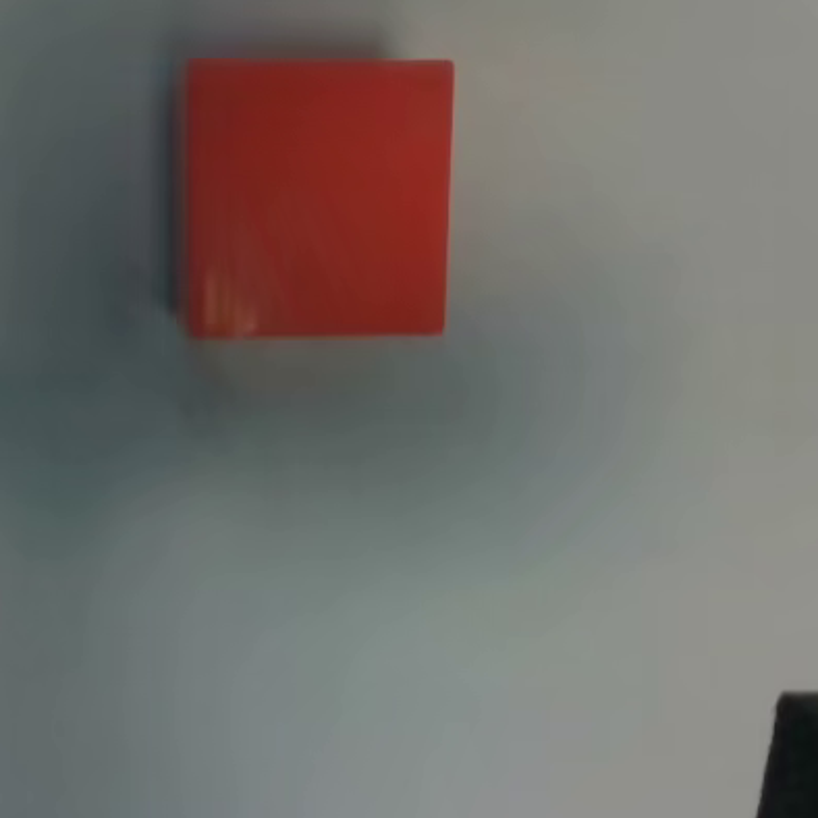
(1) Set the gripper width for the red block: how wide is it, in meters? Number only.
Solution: 0.041
